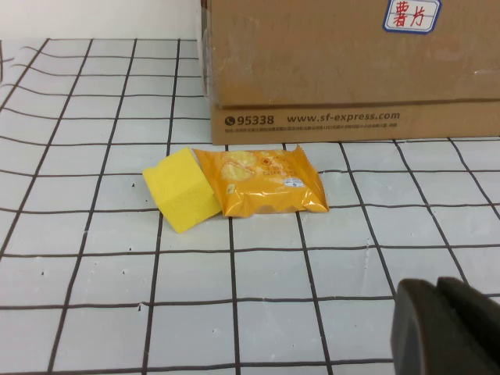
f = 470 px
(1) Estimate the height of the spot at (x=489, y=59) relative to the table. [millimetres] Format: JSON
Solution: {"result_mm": 80}
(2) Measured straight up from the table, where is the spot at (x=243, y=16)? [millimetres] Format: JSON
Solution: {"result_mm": 115}
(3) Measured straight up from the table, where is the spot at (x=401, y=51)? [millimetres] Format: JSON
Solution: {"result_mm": 87}
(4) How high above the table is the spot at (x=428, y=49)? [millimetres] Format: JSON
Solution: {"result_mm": 88}
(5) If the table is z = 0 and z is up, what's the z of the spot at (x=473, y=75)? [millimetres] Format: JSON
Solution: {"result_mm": 66}
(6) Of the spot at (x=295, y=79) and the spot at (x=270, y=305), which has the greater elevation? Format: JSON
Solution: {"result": "spot at (x=295, y=79)"}
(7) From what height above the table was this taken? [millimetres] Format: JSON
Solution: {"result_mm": 237}
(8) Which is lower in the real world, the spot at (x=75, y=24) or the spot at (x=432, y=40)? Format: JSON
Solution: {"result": "spot at (x=75, y=24)"}
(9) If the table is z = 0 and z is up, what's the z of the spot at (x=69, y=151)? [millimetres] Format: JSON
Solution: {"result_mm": 0}
